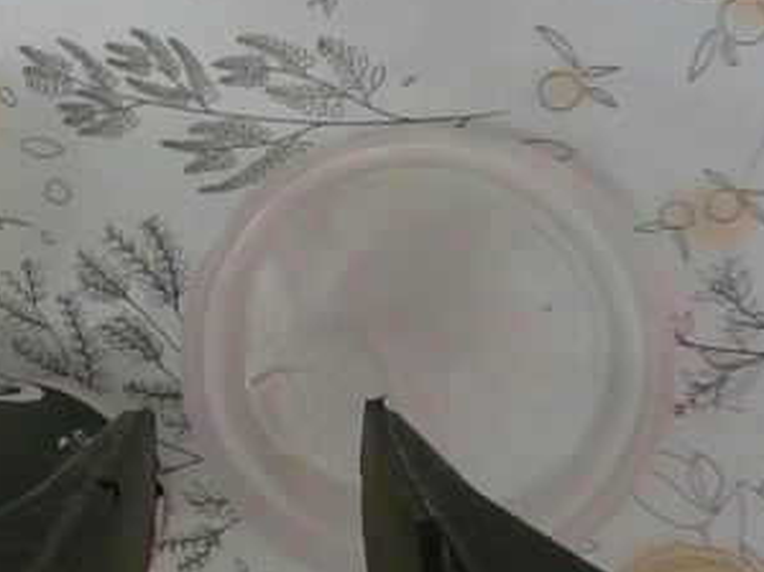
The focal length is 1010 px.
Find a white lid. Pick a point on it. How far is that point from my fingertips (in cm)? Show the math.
Where the fingertips would meet: at (257, 431), depth ≈ 14.9 cm
White lid: at (450, 277), depth ≈ 20.5 cm
Ahead = object depth − fingertip depth = 20.5 − 14.9 = 5.6 cm
Right of the fingertips ≈ 3.9 cm
Down from the fingertips ≈ -2.4 cm
Distance = √(ahead² + right² + down²) = √(5.6² + 3.9² + (-2.4)²) = 7.2 cm
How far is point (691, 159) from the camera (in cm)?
20.2
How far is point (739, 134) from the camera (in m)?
0.199
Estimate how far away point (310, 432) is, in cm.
21.4
